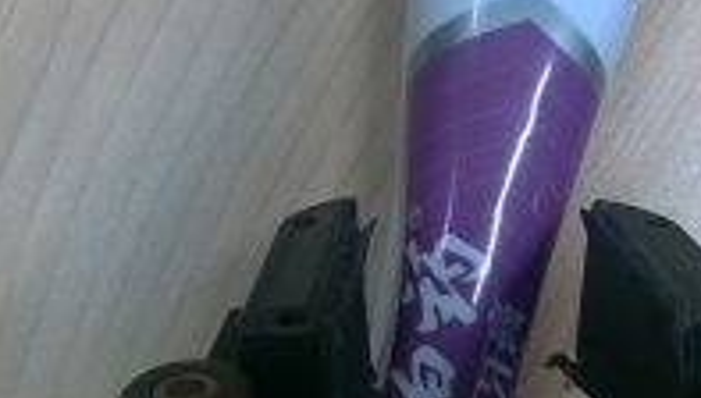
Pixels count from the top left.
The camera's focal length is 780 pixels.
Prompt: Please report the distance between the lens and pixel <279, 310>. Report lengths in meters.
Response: Pixel <279, 310> sits 0.077 m from the camera.

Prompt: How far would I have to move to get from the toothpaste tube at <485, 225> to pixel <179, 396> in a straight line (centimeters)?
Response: Straight-line distance, the toothpaste tube at <485, 225> to pixel <179, 396>: 4.6 cm.

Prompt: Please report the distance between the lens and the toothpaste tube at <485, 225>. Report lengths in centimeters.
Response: The estimated depth of the toothpaste tube at <485, 225> from the camera is 10.0 cm.

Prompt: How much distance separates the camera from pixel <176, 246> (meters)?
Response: The camera is separated from pixel <176, 246> by 0.137 m.

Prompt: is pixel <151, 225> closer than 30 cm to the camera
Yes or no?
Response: Yes.

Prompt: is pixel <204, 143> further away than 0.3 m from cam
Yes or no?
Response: No.

